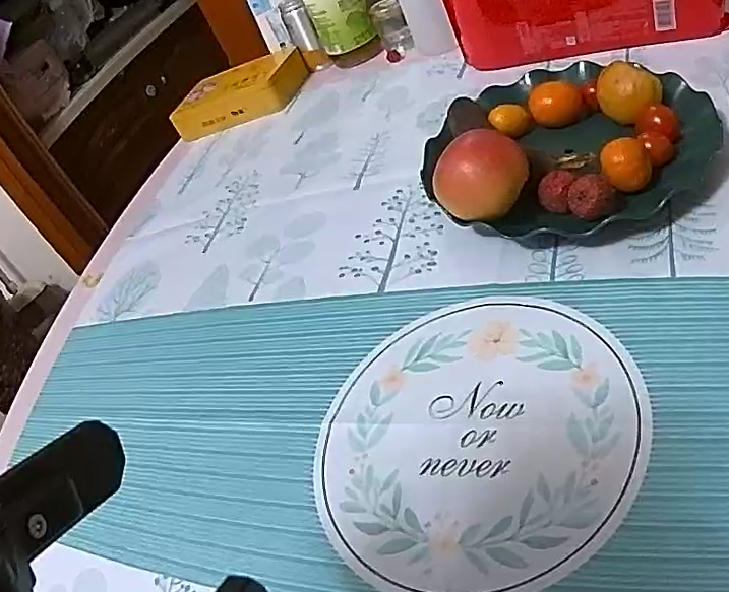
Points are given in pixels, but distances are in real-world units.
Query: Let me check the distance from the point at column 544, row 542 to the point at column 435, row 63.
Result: 59.0 cm
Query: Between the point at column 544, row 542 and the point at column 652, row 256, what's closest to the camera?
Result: the point at column 544, row 542
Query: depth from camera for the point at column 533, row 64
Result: 62.3 cm
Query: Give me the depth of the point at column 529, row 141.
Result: 51.1 cm
